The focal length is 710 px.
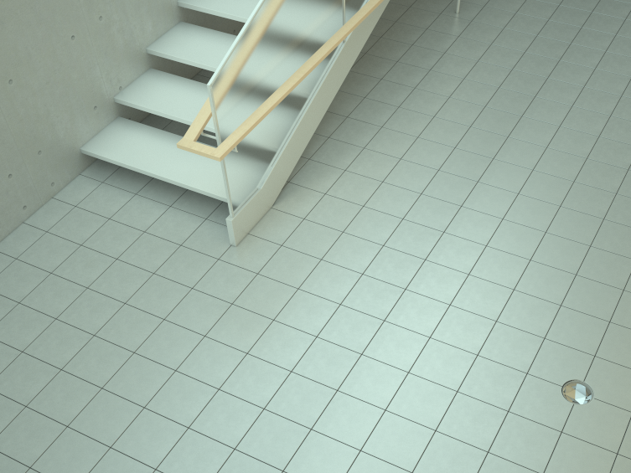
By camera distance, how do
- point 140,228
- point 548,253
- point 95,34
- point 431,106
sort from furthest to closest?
point 431,106 > point 95,34 > point 140,228 > point 548,253

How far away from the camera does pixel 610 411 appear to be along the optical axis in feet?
13.2

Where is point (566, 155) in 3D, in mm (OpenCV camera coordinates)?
(1962, -605, 5907)

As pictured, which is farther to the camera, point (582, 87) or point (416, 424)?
point (582, 87)

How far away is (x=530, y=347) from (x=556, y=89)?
2.98m

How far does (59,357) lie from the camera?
4.52 meters

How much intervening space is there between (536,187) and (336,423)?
262cm

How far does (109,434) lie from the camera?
13.3 feet

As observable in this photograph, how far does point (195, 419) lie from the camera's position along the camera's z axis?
4.10 metres

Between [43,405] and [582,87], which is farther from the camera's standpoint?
[582,87]

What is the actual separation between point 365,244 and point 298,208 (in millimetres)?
644

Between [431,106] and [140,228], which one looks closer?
[140,228]

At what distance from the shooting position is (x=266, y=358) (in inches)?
175

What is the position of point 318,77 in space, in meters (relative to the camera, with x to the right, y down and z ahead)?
(0.02, -1.11, 5.73)

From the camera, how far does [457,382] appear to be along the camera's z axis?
13.9ft

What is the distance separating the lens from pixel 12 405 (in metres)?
4.24

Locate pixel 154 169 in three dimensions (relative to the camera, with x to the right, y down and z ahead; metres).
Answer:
(-1.20, -0.46, 5.68)

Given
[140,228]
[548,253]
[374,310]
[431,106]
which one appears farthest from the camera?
[431,106]

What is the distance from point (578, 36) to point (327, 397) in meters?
4.75

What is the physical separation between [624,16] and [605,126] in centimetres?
188

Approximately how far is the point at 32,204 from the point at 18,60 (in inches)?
38.1

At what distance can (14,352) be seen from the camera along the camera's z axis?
4575mm

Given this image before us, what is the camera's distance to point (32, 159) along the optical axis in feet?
18.1
